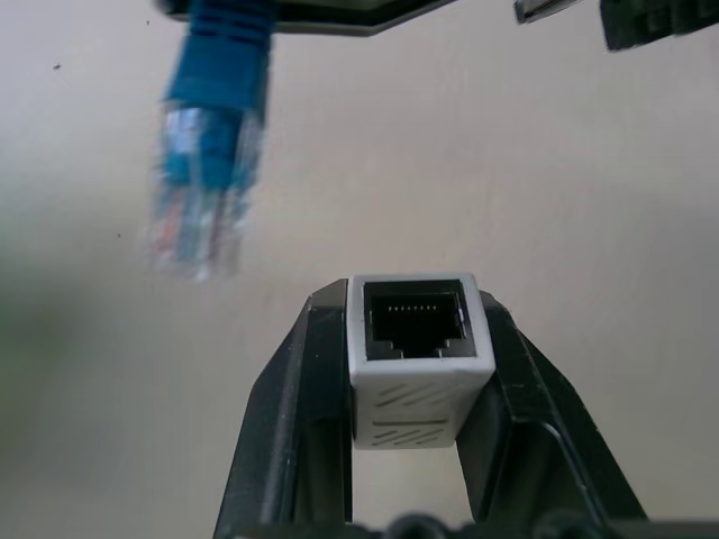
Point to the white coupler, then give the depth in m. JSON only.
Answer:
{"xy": [419, 357], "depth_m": 0.070}

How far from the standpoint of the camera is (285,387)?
0.212 ft

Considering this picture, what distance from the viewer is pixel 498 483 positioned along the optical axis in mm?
68

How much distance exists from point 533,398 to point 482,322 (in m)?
0.014

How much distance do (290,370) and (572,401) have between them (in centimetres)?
4.2

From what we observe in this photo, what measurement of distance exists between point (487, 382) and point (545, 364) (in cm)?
1.1

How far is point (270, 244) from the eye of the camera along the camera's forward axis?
13.0 cm

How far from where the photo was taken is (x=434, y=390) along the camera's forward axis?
69 millimetres

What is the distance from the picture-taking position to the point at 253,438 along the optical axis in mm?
61

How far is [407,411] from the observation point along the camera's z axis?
0.073 meters

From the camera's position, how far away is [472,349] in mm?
67

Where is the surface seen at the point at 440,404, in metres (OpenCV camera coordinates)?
(0.013, 0.022, 0.072)

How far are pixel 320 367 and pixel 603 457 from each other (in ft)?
0.135

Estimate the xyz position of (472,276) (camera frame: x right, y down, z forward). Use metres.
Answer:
(0.019, 0.001, 0.076)

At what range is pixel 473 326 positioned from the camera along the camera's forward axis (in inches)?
2.76
